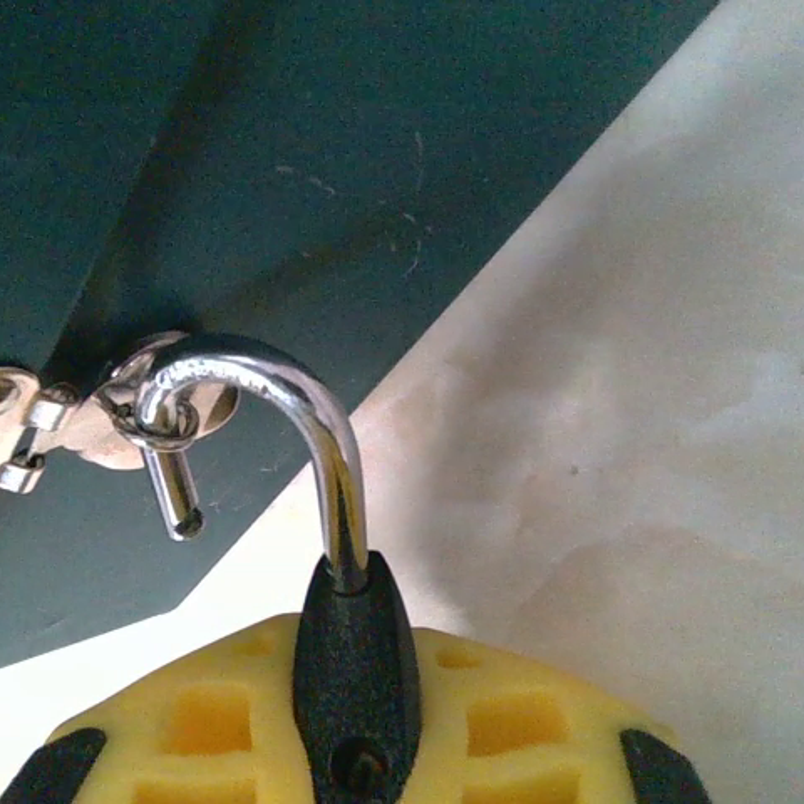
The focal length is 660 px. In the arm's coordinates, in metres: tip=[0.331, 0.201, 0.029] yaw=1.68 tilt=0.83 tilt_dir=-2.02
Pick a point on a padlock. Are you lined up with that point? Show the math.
Padlock: at (352, 644)
Going straight down, the gripper lands at: (415, 621)
Offset right in the image ≈ 0.012 m (measured parallel to the ground, though from here the point appears left of the landing spot)
Offset up in the image ≈ 0.009 m (measured parallel to the ground, though from here the point appears below the landing spot)
Image right, in the arm's axes = (cos(yaw), sin(yaw)) = (cos(1.68), sin(1.68)) = (-0.109, 0.994)
Image up, in the arm's axes = (-sin(yaw), cos(yaw)) = (-0.994, -0.109)
Move = offset right × image right + offset up × image up = 0.012 × (-0.109, 0.994) + 0.009 × (-0.994, -0.109) = (-0.010, 0.011) m
Goal = tip + move = (0.331, 0.201) + (-0.010, 0.011) = (0.321, 0.212) m
Distance to move = √((-0.010)² + 0.011²) = 0.015 m
Lined up (within 0.02 m)? 0.015 < 0.02, so yes
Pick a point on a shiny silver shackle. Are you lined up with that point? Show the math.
Shiny silver shackle: at (300, 394)
Going straight down, the gripper lands at: (415, 621)
Offset right in the image ≈ 0.013 m (measured parallel to the ground, though from here the point appears left of the landing spot)
Offset up in the image ≈ 0.038 m
Image right, in the arm's axes = (cos(yaw), sin(yaw)) = (cos(1.68), sin(1.68)) = (-0.109, 0.994)
Image up, in the arm's axes = (-sin(yaw), cos(yaw)) = (-0.994, -0.109)
Move = offset right × image right + offset up × image up = 0.013 × (-0.109, 0.994) + 0.038 × (-0.994, -0.109) = (-0.039, 0.009) m
Goal = tip + move = (0.331, 0.201) + (-0.039, 0.009) = (0.292, 0.210) m
Distance to move = √((-0.039)² + 0.009²) = 0.040 m
Lined up (within 0.02 m)? 0.040 ≥ 0.02, so no
